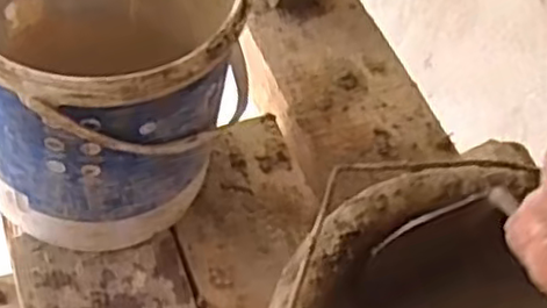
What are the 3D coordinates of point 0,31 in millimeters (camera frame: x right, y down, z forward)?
(-198, -89, 532)

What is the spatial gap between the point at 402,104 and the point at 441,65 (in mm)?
534

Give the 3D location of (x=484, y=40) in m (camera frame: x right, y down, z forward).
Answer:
(0.272, -0.151, 1.070)

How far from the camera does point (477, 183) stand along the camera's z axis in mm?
425

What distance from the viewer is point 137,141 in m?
0.436

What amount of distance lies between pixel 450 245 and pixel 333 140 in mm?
212

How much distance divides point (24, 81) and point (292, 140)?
0.292m

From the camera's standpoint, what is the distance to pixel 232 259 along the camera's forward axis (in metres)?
0.564

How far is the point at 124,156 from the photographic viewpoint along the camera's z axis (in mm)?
446

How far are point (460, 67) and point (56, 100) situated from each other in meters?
0.838

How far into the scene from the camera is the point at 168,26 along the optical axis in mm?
572

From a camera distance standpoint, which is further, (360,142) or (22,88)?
(360,142)

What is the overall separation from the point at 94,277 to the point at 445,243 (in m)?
0.237

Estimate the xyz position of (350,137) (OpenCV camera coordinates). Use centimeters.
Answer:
(5.9, -1.3, 63.6)

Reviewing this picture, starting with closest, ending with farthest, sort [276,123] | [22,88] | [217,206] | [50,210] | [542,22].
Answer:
[22,88], [50,210], [217,206], [276,123], [542,22]

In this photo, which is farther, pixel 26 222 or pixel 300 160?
pixel 300 160

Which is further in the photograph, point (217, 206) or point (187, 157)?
point (217, 206)

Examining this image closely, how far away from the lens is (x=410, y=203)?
0.414 m

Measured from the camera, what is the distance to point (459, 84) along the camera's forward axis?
1.143 m

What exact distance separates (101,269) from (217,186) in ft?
0.376

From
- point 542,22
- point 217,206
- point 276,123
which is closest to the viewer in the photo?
point 217,206

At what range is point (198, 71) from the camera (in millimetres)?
411

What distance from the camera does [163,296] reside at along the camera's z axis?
0.532m
